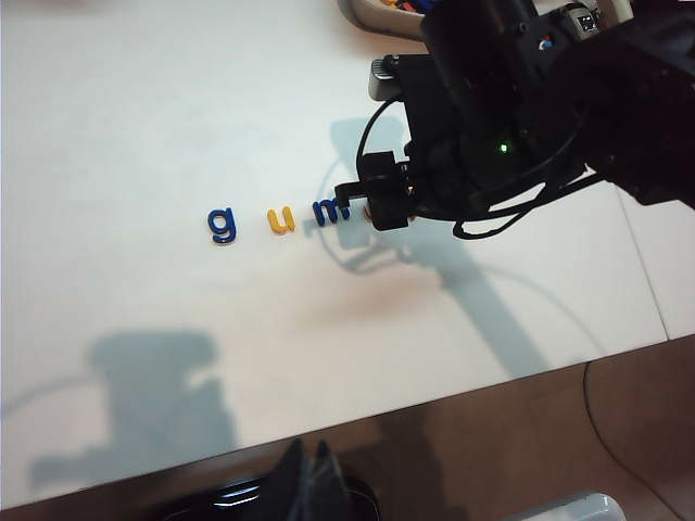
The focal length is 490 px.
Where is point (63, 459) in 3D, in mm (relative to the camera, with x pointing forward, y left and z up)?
(378, 224, -151)

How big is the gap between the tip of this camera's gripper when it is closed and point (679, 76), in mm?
189

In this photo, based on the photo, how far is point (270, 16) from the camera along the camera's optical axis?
0.531m

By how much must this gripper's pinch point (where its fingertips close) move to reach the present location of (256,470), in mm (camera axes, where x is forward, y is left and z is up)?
(973, 206, -412)

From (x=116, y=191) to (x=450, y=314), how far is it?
0.332 m

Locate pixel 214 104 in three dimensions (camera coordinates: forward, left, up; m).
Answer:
(0.488, 0.140, 0.155)

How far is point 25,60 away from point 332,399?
0.418 meters

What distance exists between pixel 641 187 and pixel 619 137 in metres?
0.025

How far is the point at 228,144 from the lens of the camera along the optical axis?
1.577 feet

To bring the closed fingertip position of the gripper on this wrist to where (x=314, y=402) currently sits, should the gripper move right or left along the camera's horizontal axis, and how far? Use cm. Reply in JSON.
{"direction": "left", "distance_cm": 2.8}

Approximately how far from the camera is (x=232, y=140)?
0.483m

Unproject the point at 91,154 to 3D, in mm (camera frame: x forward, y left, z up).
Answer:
(444, 237, 96)

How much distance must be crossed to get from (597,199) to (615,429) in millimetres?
987

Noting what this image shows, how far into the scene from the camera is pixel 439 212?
14.27 inches

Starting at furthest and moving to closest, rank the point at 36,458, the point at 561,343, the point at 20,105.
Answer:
1. the point at 561,343
2. the point at 20,105
3. the point at 36,458

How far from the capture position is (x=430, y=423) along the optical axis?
47.06 inches

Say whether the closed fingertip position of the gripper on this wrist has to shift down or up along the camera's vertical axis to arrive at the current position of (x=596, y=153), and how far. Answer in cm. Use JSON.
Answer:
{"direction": "up", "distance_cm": 8.6}

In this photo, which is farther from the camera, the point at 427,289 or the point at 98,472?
the point at 427,289

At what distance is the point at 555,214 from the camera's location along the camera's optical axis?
0.561 meters

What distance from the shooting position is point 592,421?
4.286 feet

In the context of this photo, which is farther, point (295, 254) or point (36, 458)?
point (295, 254)

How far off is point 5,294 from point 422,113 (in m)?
0.358

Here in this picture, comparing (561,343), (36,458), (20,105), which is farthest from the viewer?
(561,343)

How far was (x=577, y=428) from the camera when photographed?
1.290 metres

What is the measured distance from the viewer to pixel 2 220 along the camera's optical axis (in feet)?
1.348

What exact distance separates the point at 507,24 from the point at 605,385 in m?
1.327
